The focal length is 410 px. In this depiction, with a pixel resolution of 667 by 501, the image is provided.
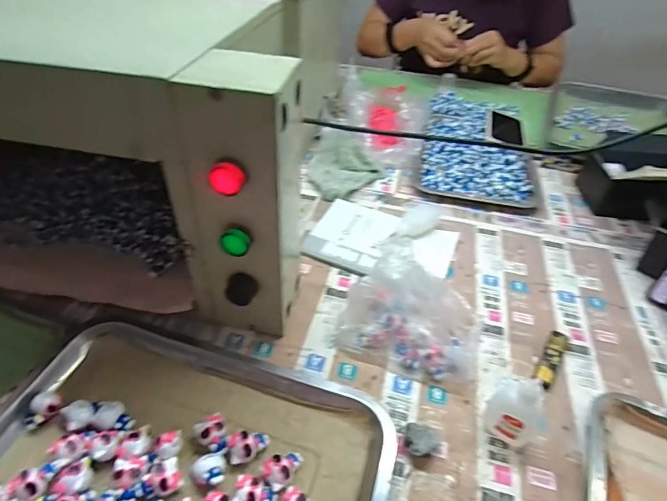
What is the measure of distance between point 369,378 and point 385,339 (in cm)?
4.5

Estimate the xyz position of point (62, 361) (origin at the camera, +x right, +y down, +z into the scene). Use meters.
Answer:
(-0.273, 0.111, 0.408)

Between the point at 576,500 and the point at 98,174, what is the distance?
0.679 metres

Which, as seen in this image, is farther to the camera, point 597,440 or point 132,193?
point 132,193

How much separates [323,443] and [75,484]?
0.206 metres

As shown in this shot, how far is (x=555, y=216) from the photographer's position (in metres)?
0.671

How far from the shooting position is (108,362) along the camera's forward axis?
427mm

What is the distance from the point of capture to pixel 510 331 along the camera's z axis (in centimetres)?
49.9

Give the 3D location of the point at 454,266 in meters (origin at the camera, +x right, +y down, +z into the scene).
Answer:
(0.166, 0.021, 0.575)

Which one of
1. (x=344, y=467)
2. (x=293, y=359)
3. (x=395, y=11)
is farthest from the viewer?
(x=395, y=11)

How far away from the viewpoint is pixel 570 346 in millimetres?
488

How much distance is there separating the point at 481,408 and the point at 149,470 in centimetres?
31.5

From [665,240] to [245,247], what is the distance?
0.533 meters

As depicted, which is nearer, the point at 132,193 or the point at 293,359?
the point at 293,359

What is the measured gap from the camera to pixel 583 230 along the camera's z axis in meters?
0.650

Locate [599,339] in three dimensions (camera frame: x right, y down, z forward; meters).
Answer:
(0.313, 0.105, 0.500)

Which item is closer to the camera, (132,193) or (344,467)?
(344,467)

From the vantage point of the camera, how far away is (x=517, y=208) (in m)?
0.668

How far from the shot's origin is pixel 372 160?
0.730 m

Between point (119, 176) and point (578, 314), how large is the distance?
0.642 m

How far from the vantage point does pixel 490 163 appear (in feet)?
2.419

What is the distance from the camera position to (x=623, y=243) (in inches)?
24.59

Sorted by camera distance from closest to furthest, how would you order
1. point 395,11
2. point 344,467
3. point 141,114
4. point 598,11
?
1. point 141,114
2. point 344,467
3. point 395,11
4. point 598,11
